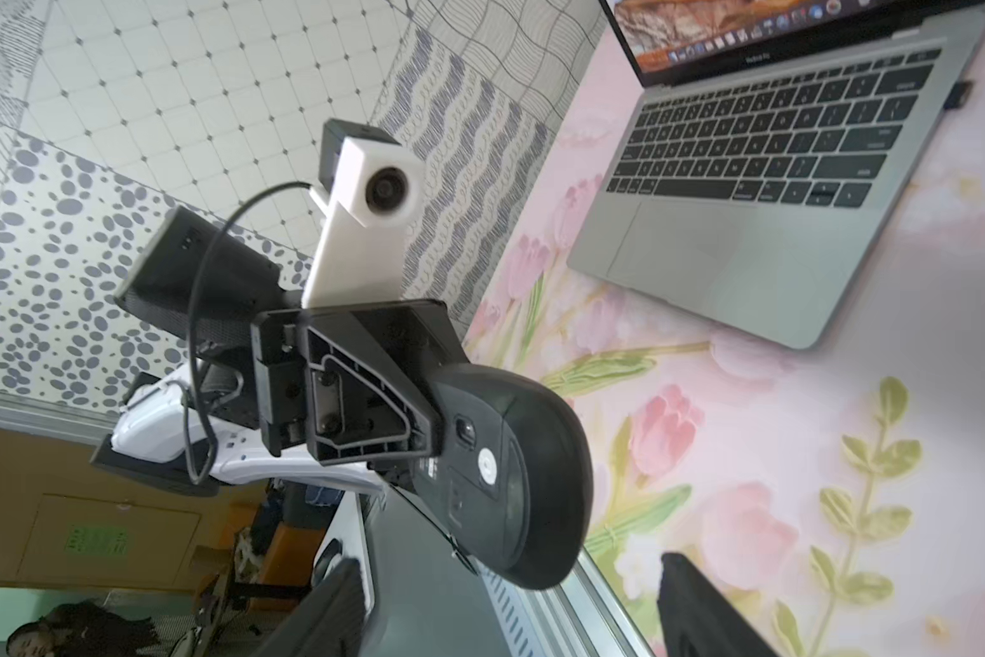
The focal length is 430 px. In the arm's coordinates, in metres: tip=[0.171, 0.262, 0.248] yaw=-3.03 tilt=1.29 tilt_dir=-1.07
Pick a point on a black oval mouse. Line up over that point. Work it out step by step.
Black oval mouse: pixel (518, 480)
Where the gripper would land: (892, 635)
Gap right in the picture ≈ -0.008 m
Gap up in the picture ≈ 0.026 m
Picture right, in the arm's axes = (cos(yaw), sin(yaw)) = (cos(-3.03), sin(-3.03)) = (-0.994, -0.111)
Picture up, in the arm's axes = (-sin(yaw), cos(yaw)) = (0.111, -0.994)
Move = gap right * picture right + gap up * picture up = -0.008 * (-0.994, -0.111) + 0.026 * (0.111, -0.994) = (0.011, -0.025) m
New position = tip + move = (0.171, 0.262) + (0.011, -0.025) = (0.182, 0.237) m
Distance to move = sqrt(0.011^2 + (-0.025)^2) = 0.027 m
Already lined up (within 0.02 m)? 0.027 >= 0.02, so no
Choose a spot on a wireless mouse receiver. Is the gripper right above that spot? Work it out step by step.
Wireless mouse receiver: pixel (961, 93)
Where the gripper would land: (892, 635)
Gap right in the picture ≈ 0.148 m
Gap up in the picture ≈ 0.246 m
Picture right, in the arm's axes = (cos(yaw), sin(yaw)) = (cos(-3.03), sin(-3.03)) = (-0.994, -0.111)
Picture up, in the arm's axes = (-sin(yaw), cos(yaw)) = (0.111, -0.994)
Move = gap right * picture right + gap up * picture up = 0.148 * (-0.994, -0.111) + 0.246 * (0.111, -0.994) = (-0.120, -0.261) m
New position = tip + move = (0.171, 0.262) + (-0.120, -0.261) = (0.051, 0.001) m
Distance to move = sqrt((-0.120)^2 + (-0.261)^2) = 0.287 m
Lined up (within 0.02 m)? 0.287 >= 0.02, so no
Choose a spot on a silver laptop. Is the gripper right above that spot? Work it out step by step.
Silver laptop: pixel (730, 255)
Where the gripper would land: (892, 635)
Gap right in the picture ≈ 0.000 m
Gap up in the picture ≈ 0.242 m
Picture right, in the arm's axes = (cos(yaw), sin(yaw)) = (cos(-3.03), sin(-3.03)) = (-0.994, -0.111)
Picture up, in the arm's axes = (-sin(yaw), cos(yaw)) = (0.111, -0.994)
Move = gap right * picture right + gap up * picture up = 0.000 * (-0.994, -0.111) + 0.242 * (0.111, -0.994) = (0.027, -0.241) m
New position = tip + move = (0.171, 0.262) + (0.027, -0.241) = (0.198, 0.021) m
Distance to move = sqrt(0.027^2 + (-0.241)^2) = 0.243 m
Lined up (within 0.02 m)? 0.243 >= 0.02, so no
